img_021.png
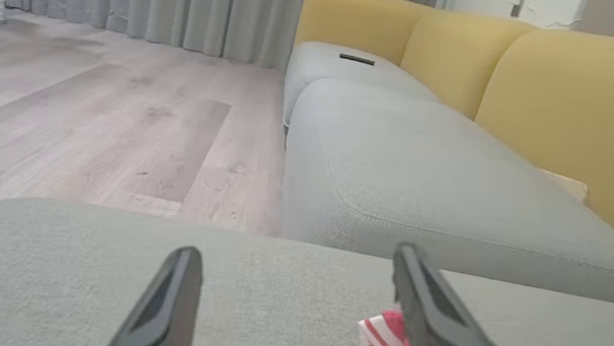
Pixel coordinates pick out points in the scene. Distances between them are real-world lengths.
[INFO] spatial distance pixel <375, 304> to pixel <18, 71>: 224.0 cm
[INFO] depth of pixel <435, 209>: 73.7 cm
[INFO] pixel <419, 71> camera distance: 246.6 cm
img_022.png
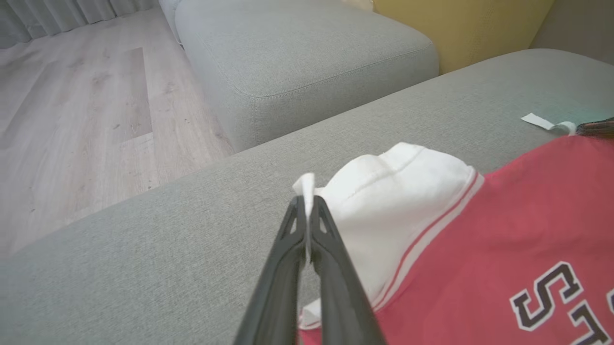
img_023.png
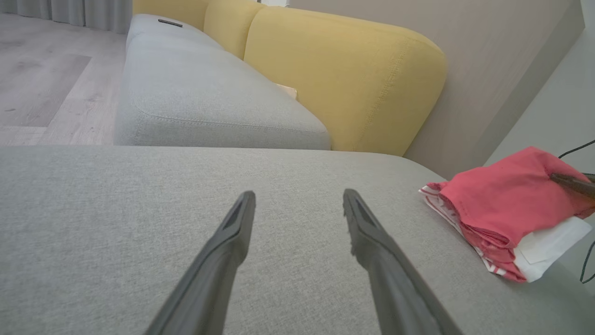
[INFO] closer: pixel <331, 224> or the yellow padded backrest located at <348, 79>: pixel <331, 224>
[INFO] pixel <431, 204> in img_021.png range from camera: 74.8 cm
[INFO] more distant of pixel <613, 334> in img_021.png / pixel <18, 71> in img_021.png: pixel <18, 71> in img_021.png
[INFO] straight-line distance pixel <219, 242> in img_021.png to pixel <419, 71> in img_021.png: 217.7 cm
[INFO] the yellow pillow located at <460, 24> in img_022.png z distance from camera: 56.9 cm
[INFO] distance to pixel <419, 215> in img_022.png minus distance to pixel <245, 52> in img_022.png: -40.4 cm
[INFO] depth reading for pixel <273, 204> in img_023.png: 24.7 cm
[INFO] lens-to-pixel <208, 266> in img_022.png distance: 19.5 cm
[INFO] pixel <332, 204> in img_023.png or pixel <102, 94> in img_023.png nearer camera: pixel <332, 204> in img_023.png
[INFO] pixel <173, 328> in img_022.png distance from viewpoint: 16.6 cm
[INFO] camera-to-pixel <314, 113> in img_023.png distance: 85.8 cm
